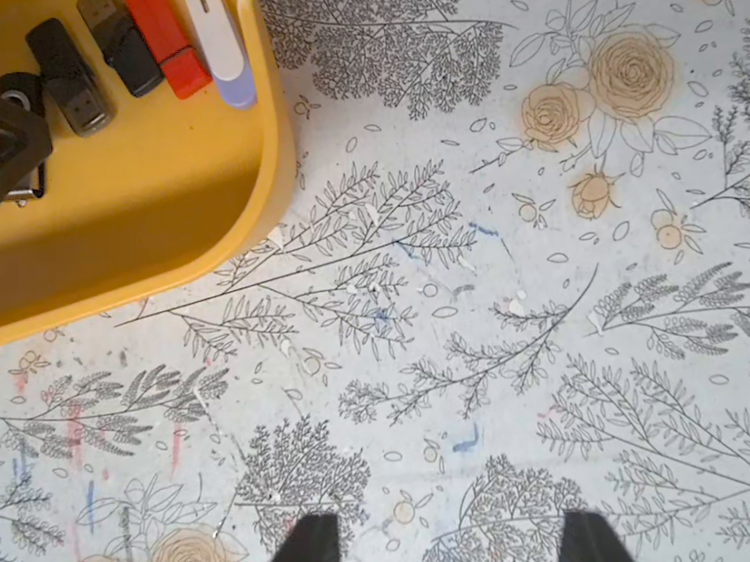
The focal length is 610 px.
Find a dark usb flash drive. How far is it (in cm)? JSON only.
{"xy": [70, 85], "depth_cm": 28.5}
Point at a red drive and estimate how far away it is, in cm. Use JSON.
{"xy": [150, 5], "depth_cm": 28.9}
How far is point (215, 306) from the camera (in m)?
0.284
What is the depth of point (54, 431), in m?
0.282
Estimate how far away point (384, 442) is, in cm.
27.5
